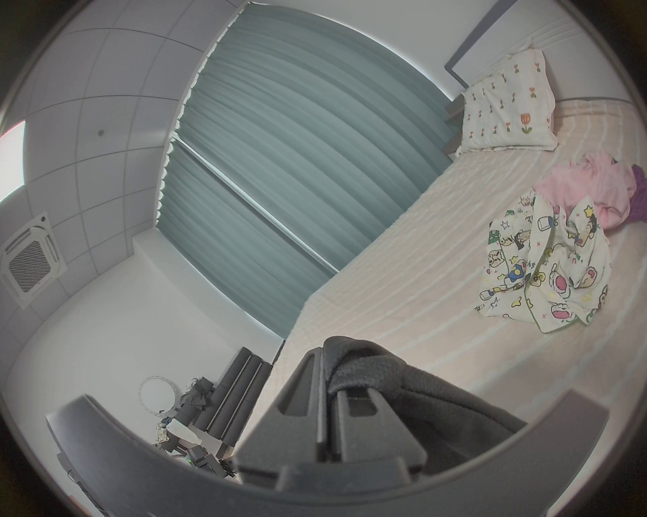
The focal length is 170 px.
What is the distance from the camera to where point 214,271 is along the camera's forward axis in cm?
224.9

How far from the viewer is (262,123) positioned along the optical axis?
124.6cm

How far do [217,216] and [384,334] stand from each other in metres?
2.060

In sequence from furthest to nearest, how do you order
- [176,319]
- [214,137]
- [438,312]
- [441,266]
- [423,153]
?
[176,319] → [214,137] → [423,153] → [441,266] → [438,312]

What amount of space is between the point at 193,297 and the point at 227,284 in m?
0.531

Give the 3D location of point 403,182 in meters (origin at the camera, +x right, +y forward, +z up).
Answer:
(0.649, 1.252, 0.611)

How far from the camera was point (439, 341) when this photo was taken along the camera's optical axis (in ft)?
1.046

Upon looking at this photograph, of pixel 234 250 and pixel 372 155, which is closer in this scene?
pixel 372 155

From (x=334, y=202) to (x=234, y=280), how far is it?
5.589 feet

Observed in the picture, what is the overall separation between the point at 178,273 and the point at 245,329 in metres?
1.310

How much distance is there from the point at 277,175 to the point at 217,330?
2.147 m

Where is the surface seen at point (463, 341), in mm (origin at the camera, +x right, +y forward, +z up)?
(281, 268, -163)

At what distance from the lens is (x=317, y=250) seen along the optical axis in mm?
1720

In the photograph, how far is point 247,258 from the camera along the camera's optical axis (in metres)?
1.982

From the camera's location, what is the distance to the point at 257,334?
94.11 inches

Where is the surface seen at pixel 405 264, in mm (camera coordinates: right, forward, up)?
(331, 660, -20)

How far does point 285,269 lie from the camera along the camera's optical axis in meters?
1.923

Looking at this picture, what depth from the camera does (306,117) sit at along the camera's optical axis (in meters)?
1.166

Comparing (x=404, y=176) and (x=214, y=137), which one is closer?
(x=404, y=176)

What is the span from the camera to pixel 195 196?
1.754 meters

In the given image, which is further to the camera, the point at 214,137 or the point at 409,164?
the point at 214,137

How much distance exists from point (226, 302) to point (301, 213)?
1818mm

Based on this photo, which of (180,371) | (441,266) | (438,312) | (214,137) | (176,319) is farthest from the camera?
(176,319)
